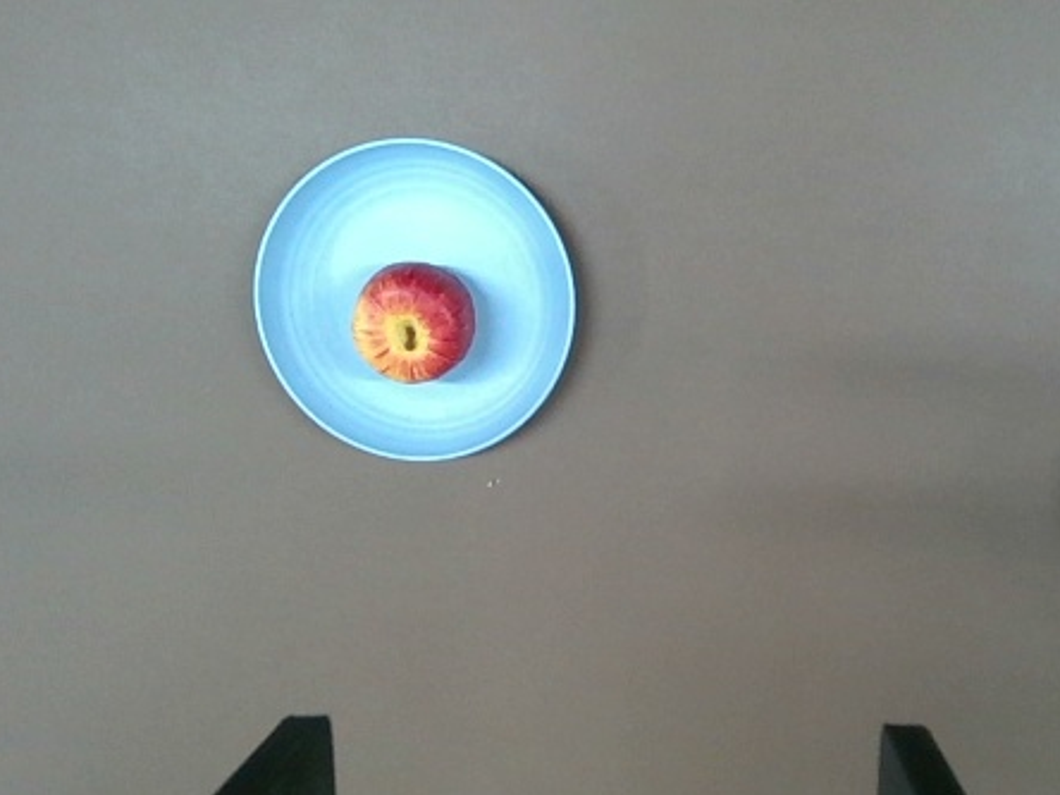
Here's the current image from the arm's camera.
Which of these is longer in real life, the blue plate at pixel x=397, y=201 or the apple?
blue plate
On screen, relative to the apple, is the blue plate at pixel x=397, y=201 up or down?
up
